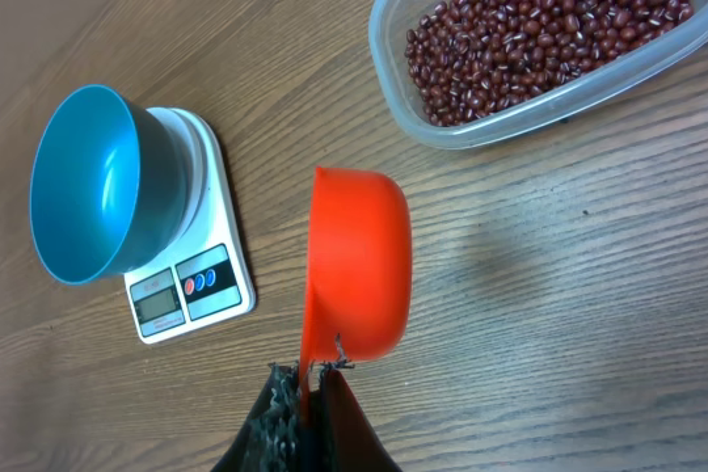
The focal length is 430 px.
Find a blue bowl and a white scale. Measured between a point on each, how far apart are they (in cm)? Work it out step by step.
Blue bowl: at (109, 181), depth: about 42.5 cm
White scale: at (188, 290), depth: about 39.5 cm
Difference in the image plane: about 13.7 cm
Depth difference = 42.5 - 39.5 = 3.0 cm
Straight-line distance = sqrt(difference in the image plane^2 + depth difference^2) = sqrt(13.7^2 + 3.0^2) = 14.0 cm
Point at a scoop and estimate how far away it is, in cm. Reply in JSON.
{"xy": [357, 300], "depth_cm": 10.3}
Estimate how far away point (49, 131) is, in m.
0.395
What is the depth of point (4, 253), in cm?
64.8
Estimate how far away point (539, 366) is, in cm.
25.3
